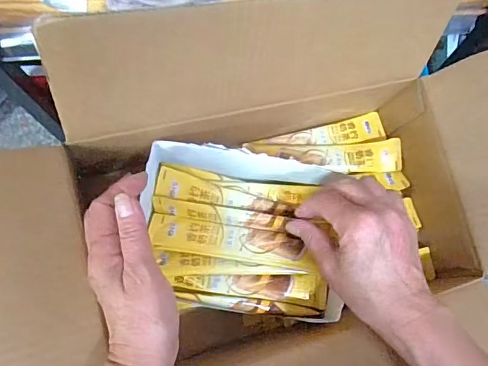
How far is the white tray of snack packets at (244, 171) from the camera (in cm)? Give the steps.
Opposite edges: (145, 171), (330, 171)
Physical size ~ 17.1 cm
Apparent size = 330 - 145 = 185 px
Focal length ~ 440 px
Depth = focal length * physical size / apparent size = 440 * 17.1 / 185 = 40.7 cm
